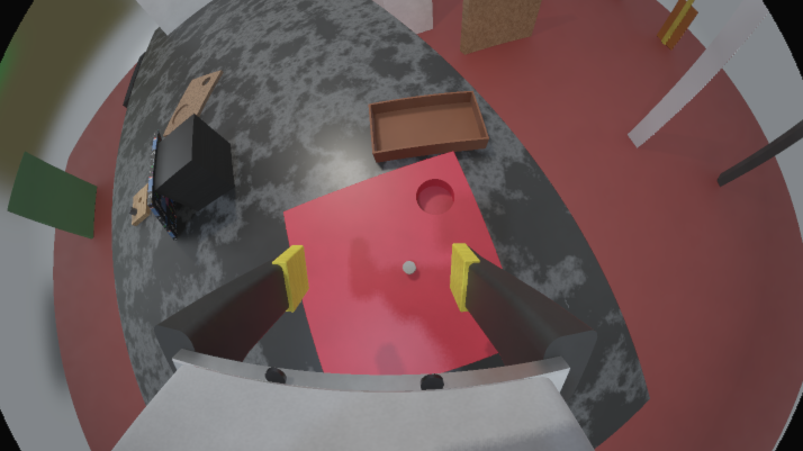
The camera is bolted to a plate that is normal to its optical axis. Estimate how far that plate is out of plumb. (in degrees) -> 74
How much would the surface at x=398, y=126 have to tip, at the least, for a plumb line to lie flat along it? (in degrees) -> 90
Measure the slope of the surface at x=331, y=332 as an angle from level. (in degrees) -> 0
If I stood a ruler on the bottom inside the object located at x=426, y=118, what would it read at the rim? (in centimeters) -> 1.9
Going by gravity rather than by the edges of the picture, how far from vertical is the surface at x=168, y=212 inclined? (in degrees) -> 33
